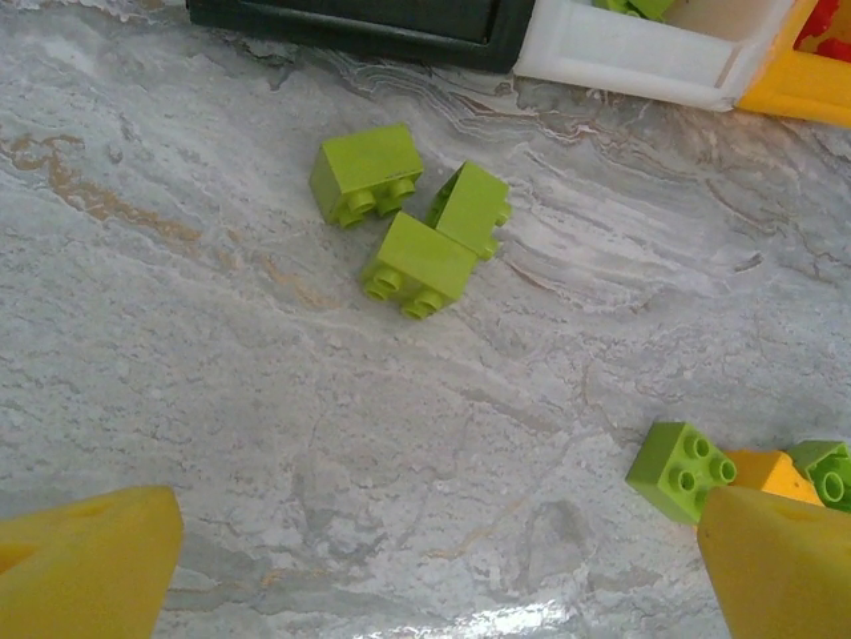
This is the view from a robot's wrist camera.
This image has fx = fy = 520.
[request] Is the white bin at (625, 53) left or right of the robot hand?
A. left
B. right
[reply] B
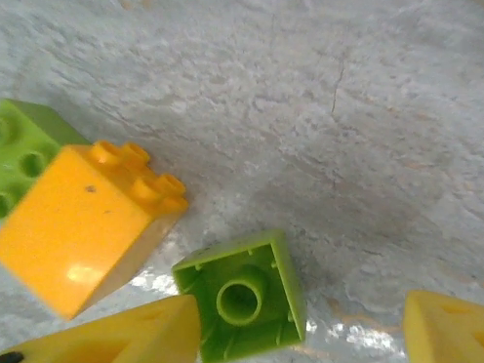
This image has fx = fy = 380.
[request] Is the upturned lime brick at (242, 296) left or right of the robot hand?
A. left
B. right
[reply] A
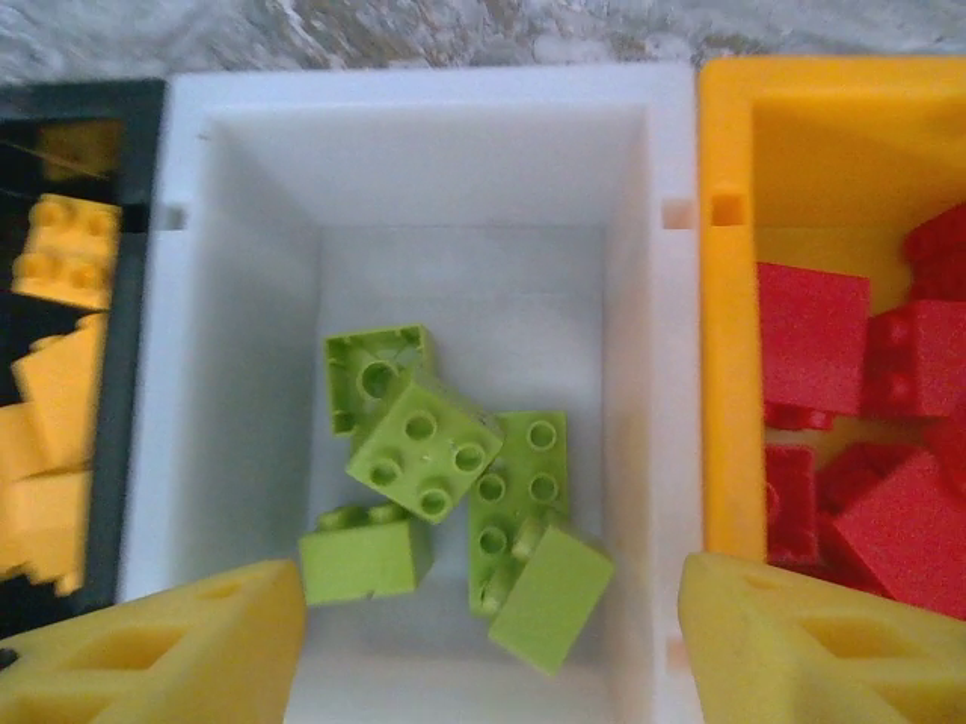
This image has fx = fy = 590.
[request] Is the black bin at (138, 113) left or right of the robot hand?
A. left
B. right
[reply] A
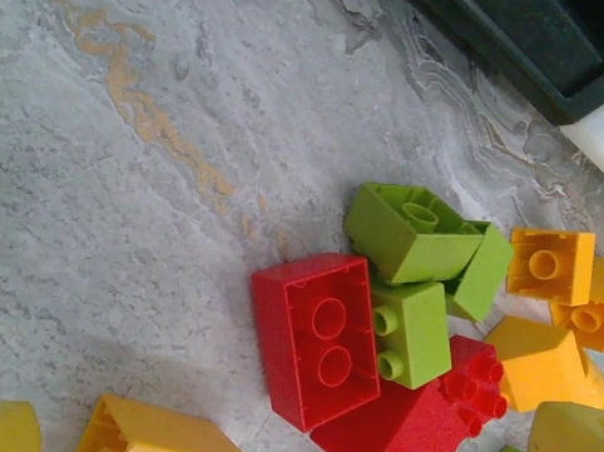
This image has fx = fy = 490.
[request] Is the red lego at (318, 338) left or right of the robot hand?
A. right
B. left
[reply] A
